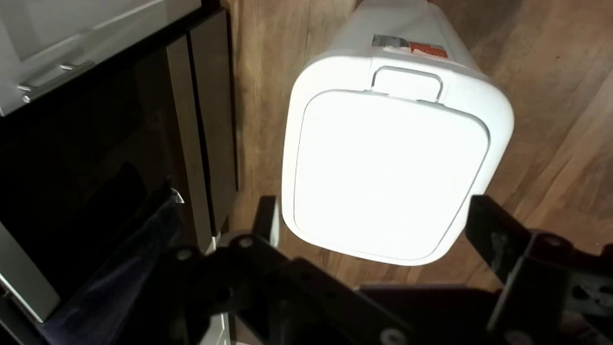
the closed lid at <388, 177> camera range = 54.1 centimetres.
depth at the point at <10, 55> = 45.3 centimetres.
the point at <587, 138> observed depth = 102.6 centimetres.
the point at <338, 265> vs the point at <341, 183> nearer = The point at <341, 183>.
